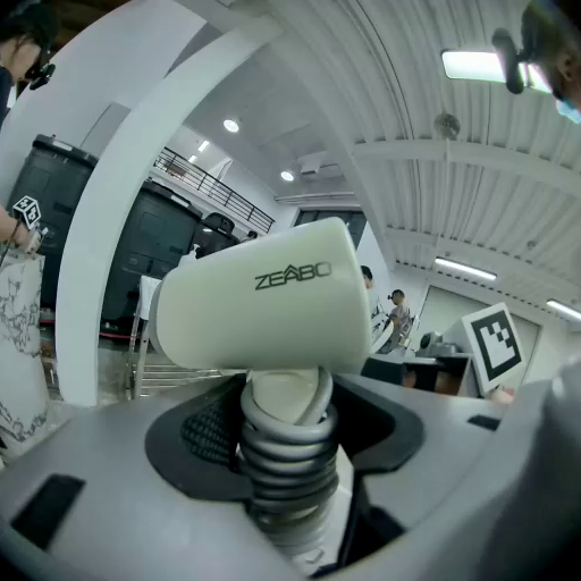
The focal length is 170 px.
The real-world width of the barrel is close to 7.2 cm.
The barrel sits 8.1 cm from the camera.
